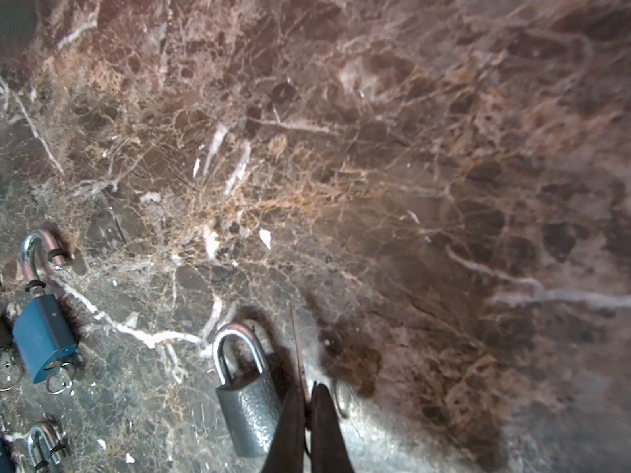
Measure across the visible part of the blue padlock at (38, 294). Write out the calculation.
Physical size ≈ 9.4 cm
Endpoints: (30, 233), (49, 376)
Apparent size = √((49 - 30)² + (376 - 233)²) = 144 px
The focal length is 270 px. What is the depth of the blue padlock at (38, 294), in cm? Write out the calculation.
Depth = focal length × physical size / apparent size = 270 × 9.4 / 144 = 17.6 cm
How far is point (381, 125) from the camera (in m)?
0.094
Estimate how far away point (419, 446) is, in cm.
9.5
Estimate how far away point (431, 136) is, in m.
0.087
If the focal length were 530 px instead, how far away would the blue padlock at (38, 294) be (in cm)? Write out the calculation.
Depth = focal length × physical size / apparent size = 530 × 9.4 / 144 = 34.6 cm
